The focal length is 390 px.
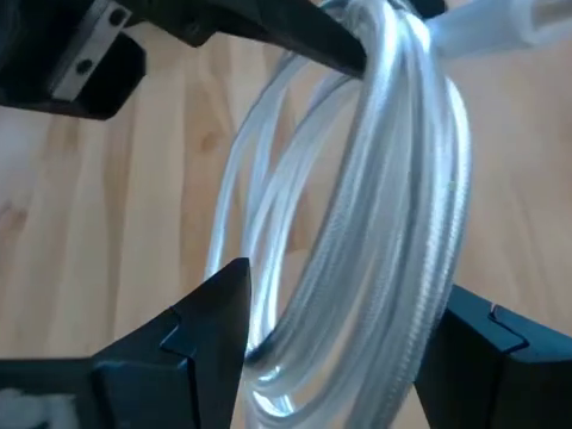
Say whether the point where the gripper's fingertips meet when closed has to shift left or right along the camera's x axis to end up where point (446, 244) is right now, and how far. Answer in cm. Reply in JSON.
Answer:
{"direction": "right", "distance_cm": 2.0}

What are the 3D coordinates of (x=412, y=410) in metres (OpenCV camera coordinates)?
(0.058, 0.090, 0.177)

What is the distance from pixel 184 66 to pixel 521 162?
26.8 cm

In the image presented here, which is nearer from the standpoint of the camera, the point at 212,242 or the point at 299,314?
the point at 299,314

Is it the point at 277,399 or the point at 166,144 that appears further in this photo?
the point at 166,144

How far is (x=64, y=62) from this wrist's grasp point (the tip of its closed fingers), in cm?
10.8

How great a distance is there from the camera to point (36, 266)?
0.277 meters

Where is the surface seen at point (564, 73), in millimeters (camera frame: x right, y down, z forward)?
(171, -87, 233)

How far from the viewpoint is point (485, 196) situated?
212 millimetres

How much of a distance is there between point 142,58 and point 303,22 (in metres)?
0.073

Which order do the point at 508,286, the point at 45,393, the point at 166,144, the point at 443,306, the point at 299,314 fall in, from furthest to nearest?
the point at 166,144, the point at 508,286, the point at 299,314, the point at 443,306, the point at 45,393

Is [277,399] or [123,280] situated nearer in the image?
[277,399]

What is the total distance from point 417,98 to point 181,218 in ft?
0.672

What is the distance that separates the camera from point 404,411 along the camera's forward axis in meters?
0.178

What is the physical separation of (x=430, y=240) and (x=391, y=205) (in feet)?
0.038

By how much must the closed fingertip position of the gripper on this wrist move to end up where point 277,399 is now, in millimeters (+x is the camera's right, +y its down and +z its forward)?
(-14, 35, 1)

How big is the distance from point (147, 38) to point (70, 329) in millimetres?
267

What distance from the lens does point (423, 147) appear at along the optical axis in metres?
0.082

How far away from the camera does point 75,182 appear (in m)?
0.305

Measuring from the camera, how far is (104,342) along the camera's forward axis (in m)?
0.235

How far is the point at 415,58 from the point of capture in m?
0.088

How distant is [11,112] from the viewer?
375 millimetres

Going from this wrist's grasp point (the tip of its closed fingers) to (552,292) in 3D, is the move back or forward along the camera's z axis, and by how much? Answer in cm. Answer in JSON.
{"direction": "forward", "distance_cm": 7.3}

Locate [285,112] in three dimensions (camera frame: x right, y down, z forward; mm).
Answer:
(0, -73, 279)

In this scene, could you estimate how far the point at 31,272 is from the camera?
0.904ft

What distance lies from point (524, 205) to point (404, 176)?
159mm

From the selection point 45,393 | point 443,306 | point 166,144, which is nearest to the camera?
point 45,393
